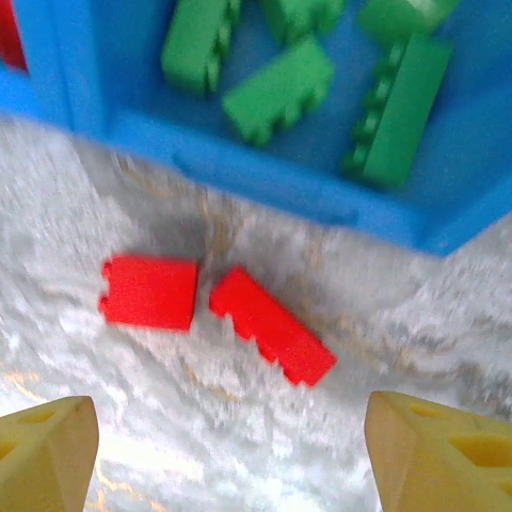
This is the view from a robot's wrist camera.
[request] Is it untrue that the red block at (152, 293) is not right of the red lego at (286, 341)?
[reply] No.
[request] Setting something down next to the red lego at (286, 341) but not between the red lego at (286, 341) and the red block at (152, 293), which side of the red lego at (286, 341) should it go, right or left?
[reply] Right.
